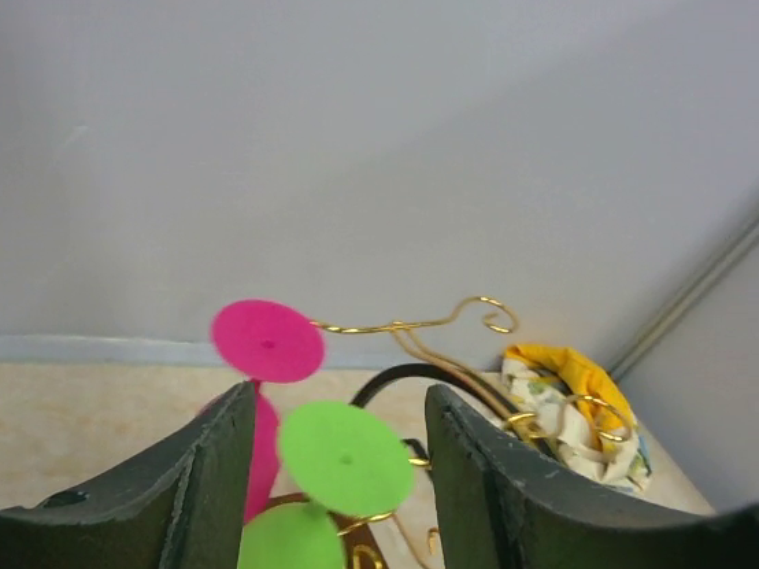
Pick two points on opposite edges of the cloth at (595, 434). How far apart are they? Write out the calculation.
Actual size ≈ 26.7 cm
Edges: (528, 345), (640, 492)
Apparent size = √((640 - 528)² + (492 - 345)²) = 185 px
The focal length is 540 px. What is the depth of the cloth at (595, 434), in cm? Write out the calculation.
Depth = focal length · actual size / apparent size = 540 · 26.7 / 185 = 77.9 cm
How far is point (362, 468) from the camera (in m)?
0.279
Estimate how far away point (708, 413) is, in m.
0.878
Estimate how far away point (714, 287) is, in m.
0.883
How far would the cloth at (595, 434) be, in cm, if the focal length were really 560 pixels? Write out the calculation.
Depth = focal length · actual size / apparent size = 560 · 26.7 / 185 = 80.8 cm
